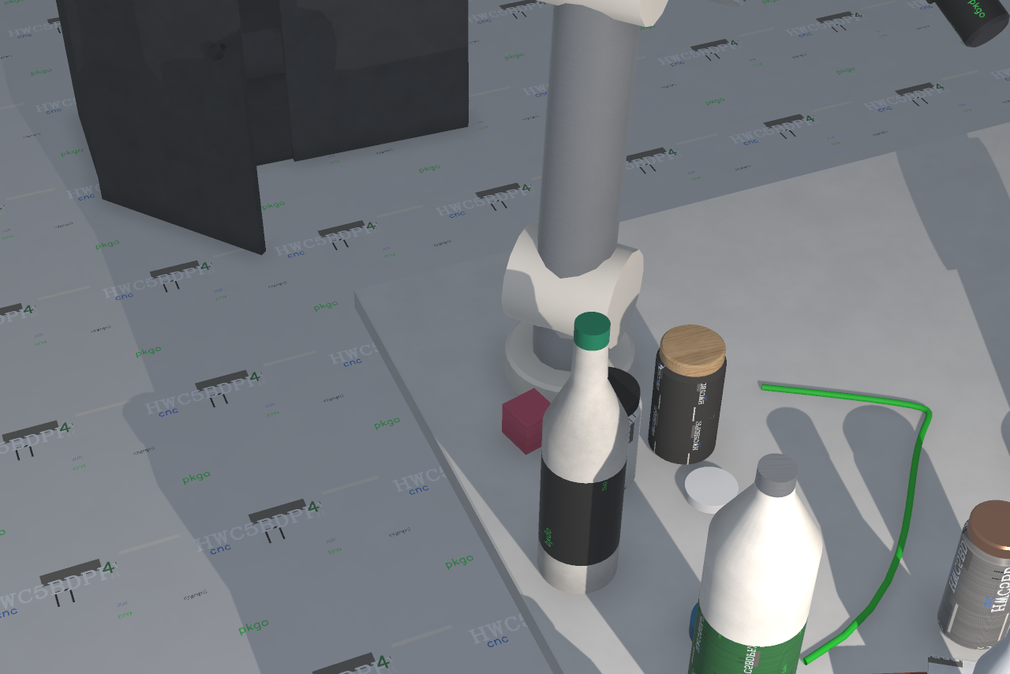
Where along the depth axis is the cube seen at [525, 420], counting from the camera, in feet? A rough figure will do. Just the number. 5
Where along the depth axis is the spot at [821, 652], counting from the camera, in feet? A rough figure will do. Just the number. 5
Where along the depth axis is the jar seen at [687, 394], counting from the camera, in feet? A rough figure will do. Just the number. 5
